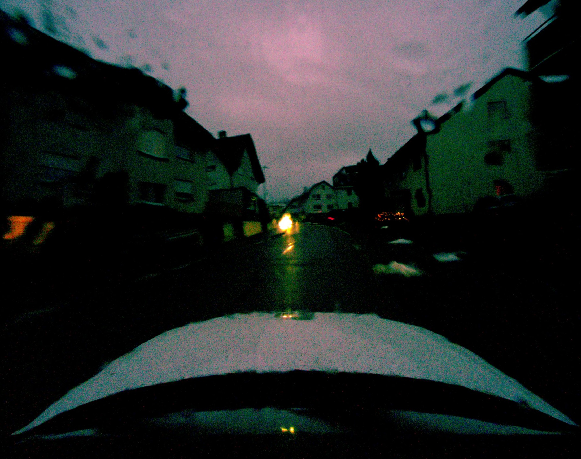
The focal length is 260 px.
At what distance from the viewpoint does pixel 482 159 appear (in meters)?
17.6

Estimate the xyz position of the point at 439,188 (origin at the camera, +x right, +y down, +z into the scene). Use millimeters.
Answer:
(10395, -2801, 17849)

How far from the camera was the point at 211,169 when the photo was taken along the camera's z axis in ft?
97.8

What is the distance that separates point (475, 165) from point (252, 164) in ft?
88.3

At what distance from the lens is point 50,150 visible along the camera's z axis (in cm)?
1074

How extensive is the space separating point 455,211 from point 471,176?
2.63 meters

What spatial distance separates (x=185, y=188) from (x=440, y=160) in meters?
17.9

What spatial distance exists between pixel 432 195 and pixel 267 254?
1330 centimetres

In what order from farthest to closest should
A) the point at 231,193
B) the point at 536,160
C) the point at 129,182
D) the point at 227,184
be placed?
the point at 227,184 → the point at 231,193 → the point at 129,182 → the point at 536,160

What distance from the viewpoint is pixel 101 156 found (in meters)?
12.6

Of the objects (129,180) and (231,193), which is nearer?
(129,180)

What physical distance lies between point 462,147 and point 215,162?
78.8 ft

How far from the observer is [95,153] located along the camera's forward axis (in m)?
12.4

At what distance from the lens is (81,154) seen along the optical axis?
11.8m

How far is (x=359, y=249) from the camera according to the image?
458 inches

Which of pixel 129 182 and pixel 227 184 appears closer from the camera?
pixel 129 182

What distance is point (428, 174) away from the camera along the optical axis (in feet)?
59.5

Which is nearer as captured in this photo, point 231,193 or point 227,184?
point 231,193

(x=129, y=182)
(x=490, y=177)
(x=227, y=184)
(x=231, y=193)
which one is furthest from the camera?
(x=227, y=184)

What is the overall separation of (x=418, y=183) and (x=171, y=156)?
17703 mm

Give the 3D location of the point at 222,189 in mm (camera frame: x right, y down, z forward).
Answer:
(-6354, -3625, 23801)

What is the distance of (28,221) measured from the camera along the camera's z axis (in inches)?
401

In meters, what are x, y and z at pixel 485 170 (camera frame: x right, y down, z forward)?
(13.46, -4.00, 17.57)
